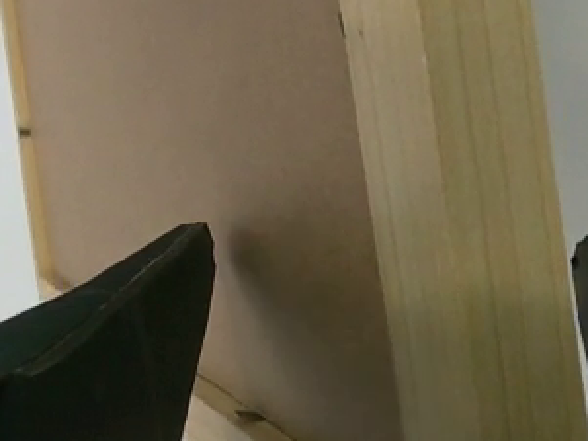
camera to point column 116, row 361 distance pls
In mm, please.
106 mm
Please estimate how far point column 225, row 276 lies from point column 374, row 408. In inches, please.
2.2 in
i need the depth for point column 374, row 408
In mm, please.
122 mm
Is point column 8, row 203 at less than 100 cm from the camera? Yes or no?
yes
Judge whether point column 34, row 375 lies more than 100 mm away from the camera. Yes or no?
no
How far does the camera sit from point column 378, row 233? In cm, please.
9.9 cm
